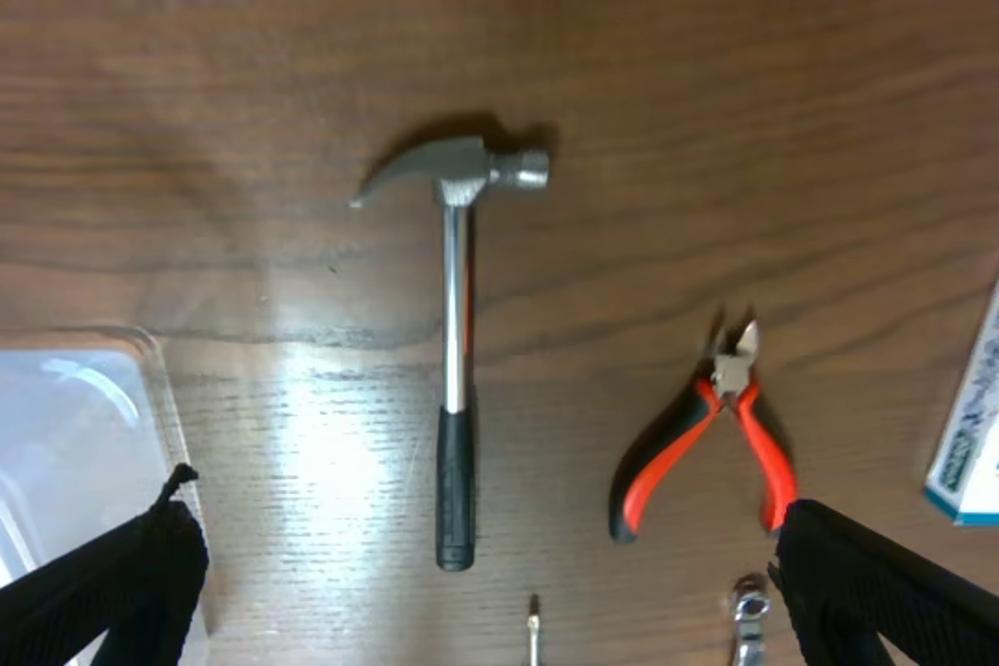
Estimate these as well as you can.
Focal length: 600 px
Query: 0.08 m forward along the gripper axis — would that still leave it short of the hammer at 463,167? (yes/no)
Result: Yes.
